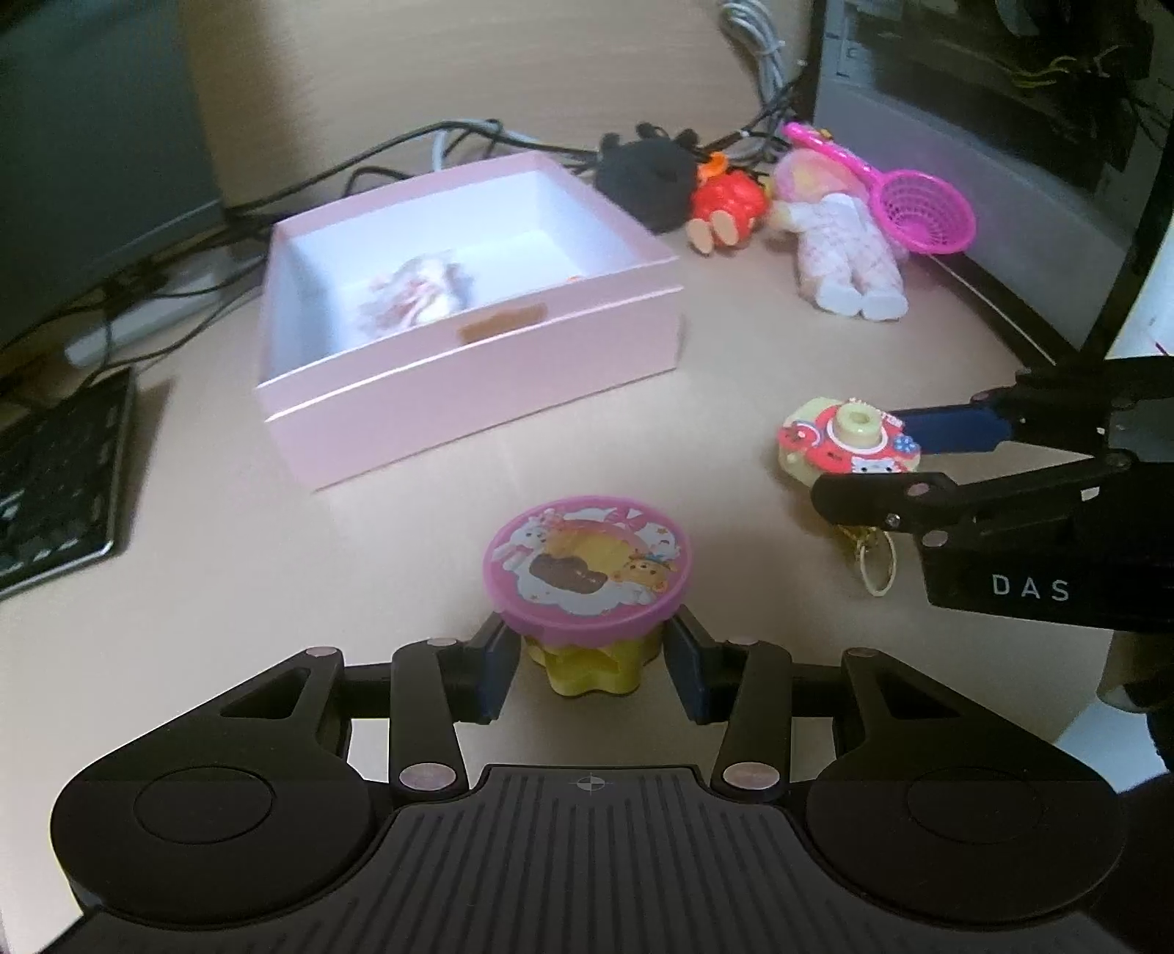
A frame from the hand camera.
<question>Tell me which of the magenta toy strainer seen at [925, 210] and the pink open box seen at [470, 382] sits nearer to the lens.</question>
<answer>The magenta toy strainer seen at [925, 210] and the pink open box seen at [470, 382] differ in depth, and the closer of them is the pink open box.</answer>
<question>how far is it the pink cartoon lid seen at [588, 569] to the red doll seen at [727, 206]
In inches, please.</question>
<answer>The straight-line distance between the pink cartoon lid seen at [588, 569] and the red doll seen at [727, 206] is 12.2 inches.</answer>
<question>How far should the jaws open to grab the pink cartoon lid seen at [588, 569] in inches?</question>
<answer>To grasp the pink cartoon lid seen at [588, 569], the gripper must open about 1.9 inches.</answer>
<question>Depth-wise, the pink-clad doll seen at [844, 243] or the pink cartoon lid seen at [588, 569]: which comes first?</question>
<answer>Measured from the camera, the closer of the pink-clad doll seen at [844, 243] and the pink cartoon lid seen at [588, 569] is the pink cartoon lid.</answer>
